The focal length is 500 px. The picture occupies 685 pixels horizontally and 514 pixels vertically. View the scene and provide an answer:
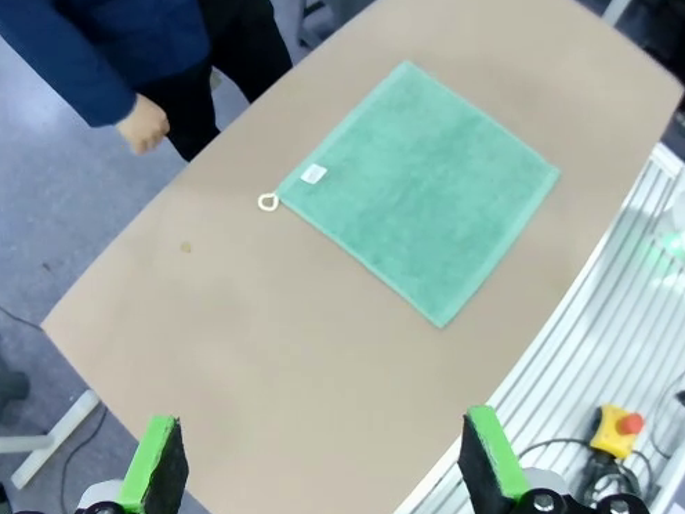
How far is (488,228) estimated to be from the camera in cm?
76.3

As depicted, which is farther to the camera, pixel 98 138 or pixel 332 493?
pixel 98 138

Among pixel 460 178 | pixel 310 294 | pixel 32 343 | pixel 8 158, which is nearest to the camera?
pixel 310 294

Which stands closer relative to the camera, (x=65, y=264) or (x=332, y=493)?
(x=332, y=493)

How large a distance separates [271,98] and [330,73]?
0.115 meters

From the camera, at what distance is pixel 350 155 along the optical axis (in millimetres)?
799

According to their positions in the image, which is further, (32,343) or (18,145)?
(18,145)

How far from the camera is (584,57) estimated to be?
87.8 cm

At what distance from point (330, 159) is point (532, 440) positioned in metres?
0.592

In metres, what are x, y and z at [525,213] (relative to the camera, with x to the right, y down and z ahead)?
(0.295, -0.072, 0.772)

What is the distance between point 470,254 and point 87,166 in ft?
5.363

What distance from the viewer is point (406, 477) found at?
65.2cm

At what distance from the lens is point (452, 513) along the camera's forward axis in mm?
761

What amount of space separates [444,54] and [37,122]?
183.4 cm

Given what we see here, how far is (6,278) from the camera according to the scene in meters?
1.661

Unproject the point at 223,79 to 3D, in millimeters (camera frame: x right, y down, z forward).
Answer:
(-475, -723, 1907)

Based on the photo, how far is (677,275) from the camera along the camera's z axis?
0.890m

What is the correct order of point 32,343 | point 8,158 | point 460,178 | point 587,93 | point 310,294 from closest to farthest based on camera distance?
point 310,294 < point 460,178 < point 587,93 < point 32,343 < point 8,158

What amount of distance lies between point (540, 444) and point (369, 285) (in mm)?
424

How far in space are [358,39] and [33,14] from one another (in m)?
0.566

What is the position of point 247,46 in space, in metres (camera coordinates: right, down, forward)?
(-0.213, -0.488, 1.076)

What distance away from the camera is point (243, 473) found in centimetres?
65.4

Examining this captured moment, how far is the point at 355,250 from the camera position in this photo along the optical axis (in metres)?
0.751
